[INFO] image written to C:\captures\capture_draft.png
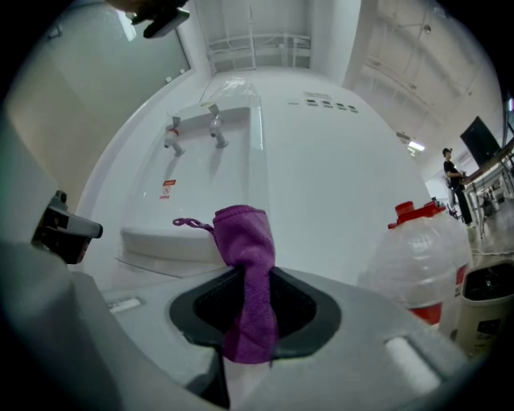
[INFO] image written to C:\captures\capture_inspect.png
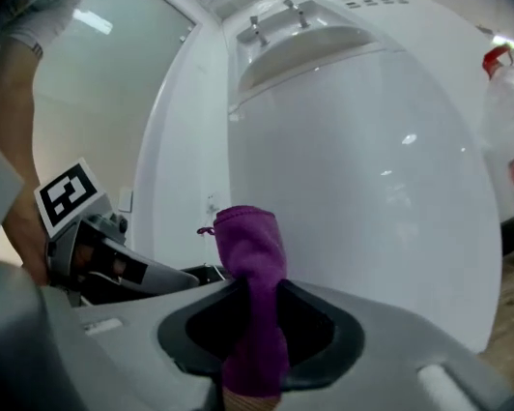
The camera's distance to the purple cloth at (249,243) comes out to 103 millimetres.
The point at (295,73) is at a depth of 154 millimetres.
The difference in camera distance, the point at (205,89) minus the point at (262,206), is 649 millimetres.
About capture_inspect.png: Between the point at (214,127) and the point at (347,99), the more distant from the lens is the point at (214,127).
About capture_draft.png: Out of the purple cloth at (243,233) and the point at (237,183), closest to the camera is the purple cloth at (243,233).
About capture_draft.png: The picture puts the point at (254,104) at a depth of 249 millimetres.
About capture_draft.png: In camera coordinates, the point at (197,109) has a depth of 268 millimetres.
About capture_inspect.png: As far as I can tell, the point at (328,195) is 125 millimetres from the camera.
